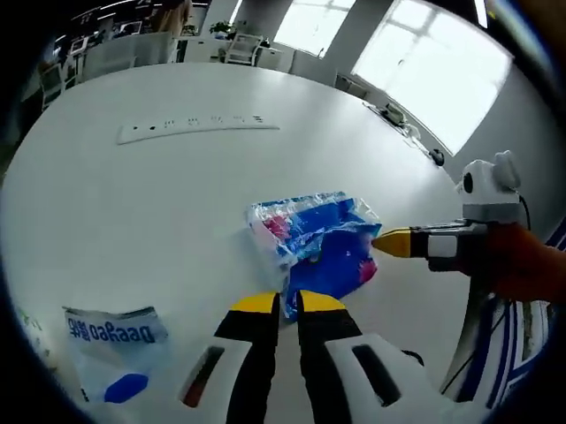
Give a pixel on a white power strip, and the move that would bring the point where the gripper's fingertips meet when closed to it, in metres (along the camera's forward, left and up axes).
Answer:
[196,127], offset (0.122, 0.141, 0.180)

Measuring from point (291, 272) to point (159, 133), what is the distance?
0.856 ft

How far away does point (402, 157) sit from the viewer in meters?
0.584

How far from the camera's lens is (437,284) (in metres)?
0.237

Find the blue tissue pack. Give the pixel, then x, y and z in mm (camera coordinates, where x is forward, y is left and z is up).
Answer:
[317, 240], at (161, -25, -26)

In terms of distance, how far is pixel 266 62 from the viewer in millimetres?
2364

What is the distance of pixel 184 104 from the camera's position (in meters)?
0.279

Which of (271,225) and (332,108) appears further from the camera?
(332,108)

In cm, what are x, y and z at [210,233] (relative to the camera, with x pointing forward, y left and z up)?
(16.1, 7.2, -2.1)

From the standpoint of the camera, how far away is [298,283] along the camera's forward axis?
0.140m

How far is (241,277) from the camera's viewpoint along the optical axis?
0.148 metres

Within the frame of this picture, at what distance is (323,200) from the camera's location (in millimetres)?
199

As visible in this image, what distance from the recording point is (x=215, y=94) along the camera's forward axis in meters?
0.347

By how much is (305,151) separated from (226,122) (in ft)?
0.479

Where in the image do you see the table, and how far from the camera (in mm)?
[133, 203], 141 mm

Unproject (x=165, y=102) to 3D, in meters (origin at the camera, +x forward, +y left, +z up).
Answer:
(0.267, 0.247, 0.218)

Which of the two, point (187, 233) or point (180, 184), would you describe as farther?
point (180, 184)

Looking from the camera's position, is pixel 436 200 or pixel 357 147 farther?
pixel 436 200

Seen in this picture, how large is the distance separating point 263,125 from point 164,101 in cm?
22.2

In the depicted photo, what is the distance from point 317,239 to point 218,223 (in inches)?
3.66
